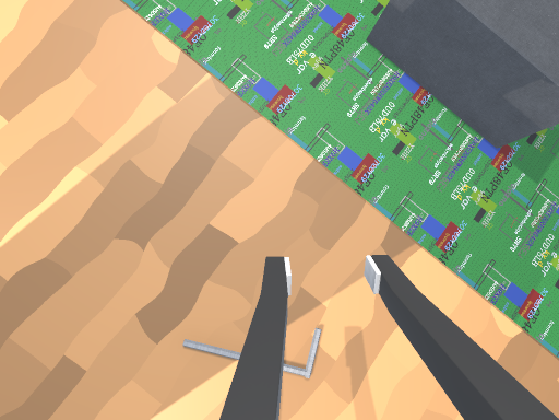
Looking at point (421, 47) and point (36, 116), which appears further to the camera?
point (421, 47)

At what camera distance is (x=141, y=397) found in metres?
0.193

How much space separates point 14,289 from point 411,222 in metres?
0.962

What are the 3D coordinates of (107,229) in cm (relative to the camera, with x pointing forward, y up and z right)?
(20.2, -1.1, -10.3)

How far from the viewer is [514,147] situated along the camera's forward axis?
1.064 metres

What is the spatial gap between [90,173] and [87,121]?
0.032 m

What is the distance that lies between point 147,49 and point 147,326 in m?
0.173

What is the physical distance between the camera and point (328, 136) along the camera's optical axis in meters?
0.994

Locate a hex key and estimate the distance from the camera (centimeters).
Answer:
(236, 354), 19.9 centimeters

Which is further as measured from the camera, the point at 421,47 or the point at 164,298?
the point at 421,47

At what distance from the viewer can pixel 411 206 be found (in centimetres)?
99.8

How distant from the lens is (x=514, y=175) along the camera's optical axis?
1.051 metres

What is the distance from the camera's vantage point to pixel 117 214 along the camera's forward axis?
0.204 m

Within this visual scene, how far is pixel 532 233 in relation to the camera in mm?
1034

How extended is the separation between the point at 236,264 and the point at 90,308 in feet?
0.286

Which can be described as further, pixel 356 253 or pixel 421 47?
pixel 421 47

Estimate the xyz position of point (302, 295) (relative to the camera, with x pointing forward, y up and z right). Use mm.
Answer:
(211, -53, 15)

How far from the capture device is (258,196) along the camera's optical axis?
0.216 metres
